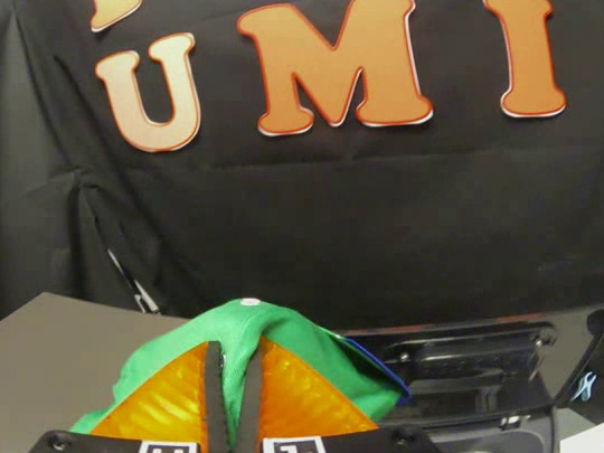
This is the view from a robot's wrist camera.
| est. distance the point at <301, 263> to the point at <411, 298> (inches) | 12 |
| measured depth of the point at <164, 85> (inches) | 29 |
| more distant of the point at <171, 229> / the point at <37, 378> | point at <171, 229> |
